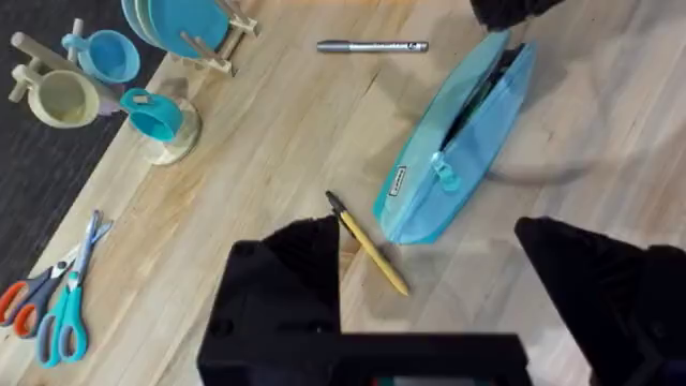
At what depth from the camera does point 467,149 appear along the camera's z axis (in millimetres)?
353

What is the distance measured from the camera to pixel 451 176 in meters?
0.341

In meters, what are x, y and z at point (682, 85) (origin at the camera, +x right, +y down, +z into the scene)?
(0.342, -0.112, 0.390)

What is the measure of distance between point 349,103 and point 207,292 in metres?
0.292

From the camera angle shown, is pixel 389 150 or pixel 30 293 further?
pixel 30 293

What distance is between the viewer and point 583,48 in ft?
1.391

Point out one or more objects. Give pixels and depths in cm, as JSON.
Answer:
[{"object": "scissors", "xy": [60, 307], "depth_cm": 52.3}, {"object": "yellow pen", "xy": [370, 246], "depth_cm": 42.9}]

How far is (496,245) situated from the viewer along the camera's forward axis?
0.403 meters

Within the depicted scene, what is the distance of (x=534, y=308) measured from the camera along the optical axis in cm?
38.1

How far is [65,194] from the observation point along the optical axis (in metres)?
1.736

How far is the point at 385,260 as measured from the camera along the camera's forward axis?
42.2 cm

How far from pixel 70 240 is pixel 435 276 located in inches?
19.98

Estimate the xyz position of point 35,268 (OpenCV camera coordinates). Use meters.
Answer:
(-0.437, 0.103, 0.561)

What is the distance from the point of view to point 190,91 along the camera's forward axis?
559 mm

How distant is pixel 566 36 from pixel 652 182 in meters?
0.180

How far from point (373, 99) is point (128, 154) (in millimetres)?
363

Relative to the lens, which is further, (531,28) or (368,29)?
(368,29)

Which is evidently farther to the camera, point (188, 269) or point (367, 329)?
point (188, 269)
